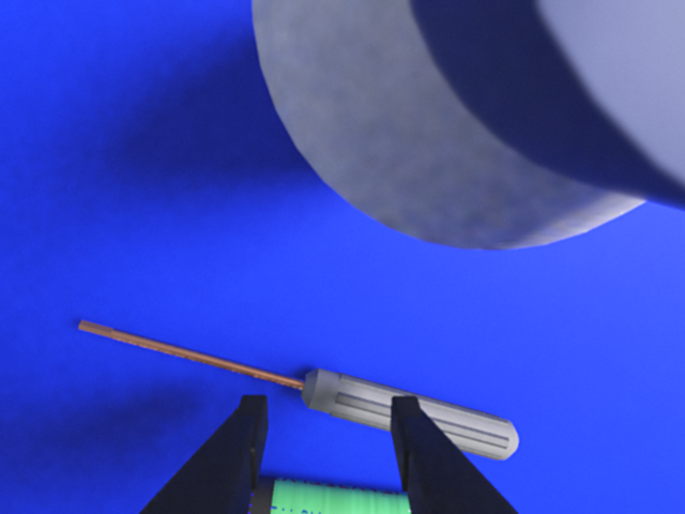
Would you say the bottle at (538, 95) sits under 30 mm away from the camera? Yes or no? Yes
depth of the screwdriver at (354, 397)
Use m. 0.145 m
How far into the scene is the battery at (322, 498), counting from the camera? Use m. 0.156 m
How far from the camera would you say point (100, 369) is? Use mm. 154 mm
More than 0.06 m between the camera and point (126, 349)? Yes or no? Yes
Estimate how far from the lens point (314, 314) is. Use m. 0.150 m
